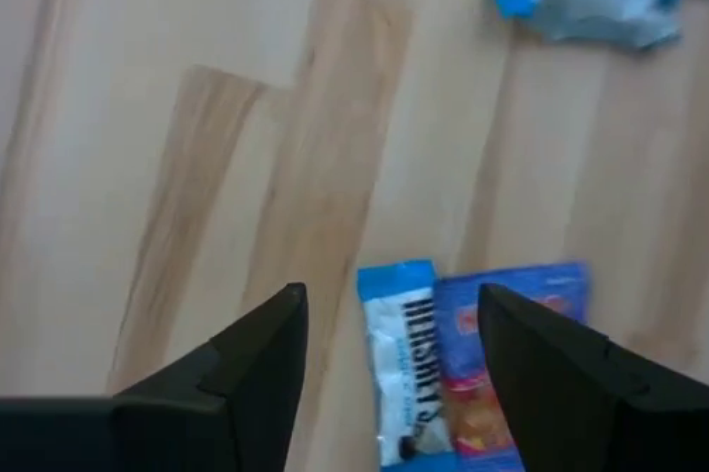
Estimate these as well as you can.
Prompt: A crop window starts centred on the image; to move it farther from the purple packet at (463, 343), should it slide right or left?
Response: Left

Prompt: If the photo were rotated 360 degrees, which side would the purple packet at (463, 343) end up on, left or right?
Response: Right

